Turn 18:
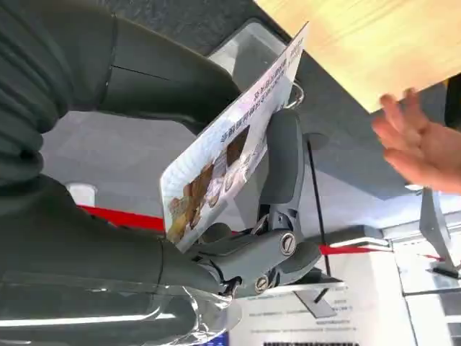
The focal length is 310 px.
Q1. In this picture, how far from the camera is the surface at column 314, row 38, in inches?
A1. ~16.4 inches

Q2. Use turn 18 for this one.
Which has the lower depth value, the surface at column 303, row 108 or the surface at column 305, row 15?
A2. the surface at column 305, row 15

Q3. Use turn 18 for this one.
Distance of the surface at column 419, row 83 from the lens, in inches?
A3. ~20.1 inches

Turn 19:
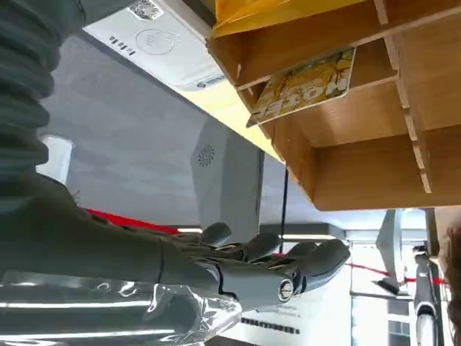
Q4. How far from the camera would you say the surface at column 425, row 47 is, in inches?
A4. ~7.4 inches

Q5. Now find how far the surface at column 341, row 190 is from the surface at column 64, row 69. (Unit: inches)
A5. ~74.6 inches

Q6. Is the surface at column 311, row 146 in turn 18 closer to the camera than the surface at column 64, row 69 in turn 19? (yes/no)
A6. no

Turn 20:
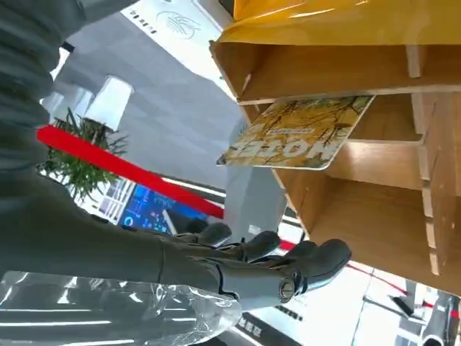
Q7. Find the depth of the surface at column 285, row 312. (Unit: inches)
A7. ~180.1 inches

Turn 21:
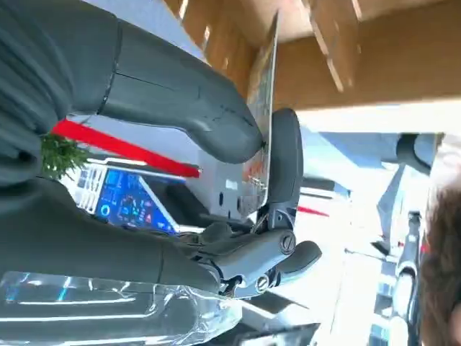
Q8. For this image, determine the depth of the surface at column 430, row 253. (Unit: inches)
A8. ~27.9 inches

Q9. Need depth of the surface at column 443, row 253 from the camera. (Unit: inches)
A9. ~27.3 inches

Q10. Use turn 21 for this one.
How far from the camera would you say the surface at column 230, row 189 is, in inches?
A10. ~46.9 inches

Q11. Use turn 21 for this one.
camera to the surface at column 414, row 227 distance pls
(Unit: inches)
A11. ~63.8 inches

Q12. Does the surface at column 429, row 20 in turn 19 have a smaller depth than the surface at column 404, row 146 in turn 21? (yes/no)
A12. yes

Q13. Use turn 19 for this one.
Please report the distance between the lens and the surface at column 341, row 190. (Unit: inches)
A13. ~10.6 inches

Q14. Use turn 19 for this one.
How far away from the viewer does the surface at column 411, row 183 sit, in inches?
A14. ~9.1 inches

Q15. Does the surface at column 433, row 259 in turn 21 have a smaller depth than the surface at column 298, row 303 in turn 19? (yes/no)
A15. yes

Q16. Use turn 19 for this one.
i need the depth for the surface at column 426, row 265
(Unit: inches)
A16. ~62.2 inches

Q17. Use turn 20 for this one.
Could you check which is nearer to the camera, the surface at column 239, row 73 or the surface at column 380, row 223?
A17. the surface at column 239, row 73

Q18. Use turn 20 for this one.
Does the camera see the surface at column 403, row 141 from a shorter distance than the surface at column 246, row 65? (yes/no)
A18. yes

